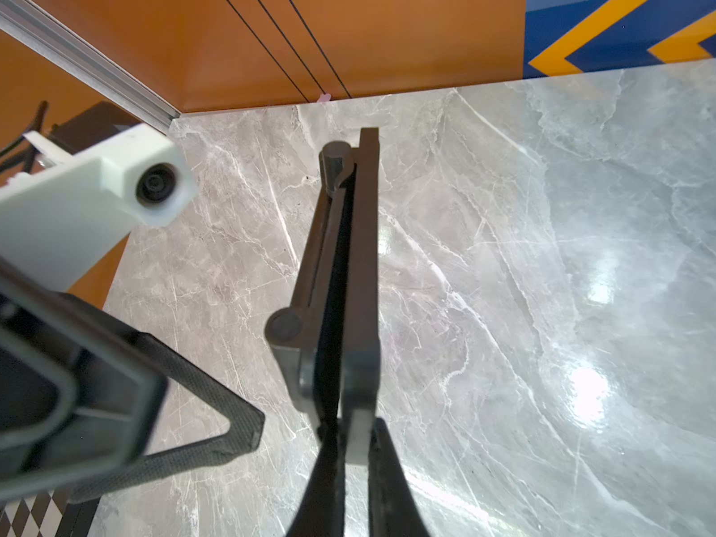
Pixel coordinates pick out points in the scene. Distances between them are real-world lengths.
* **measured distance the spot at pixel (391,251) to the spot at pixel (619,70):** 23.4 cm
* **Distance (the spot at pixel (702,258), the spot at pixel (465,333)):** 15.8 cm
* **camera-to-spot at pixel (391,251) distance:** 29.8 cm
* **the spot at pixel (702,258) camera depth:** 19.8 cm
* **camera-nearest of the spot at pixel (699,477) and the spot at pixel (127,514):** the spot at pixel (699,477)
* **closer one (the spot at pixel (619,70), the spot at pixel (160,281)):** the spot at pixel (619,70)
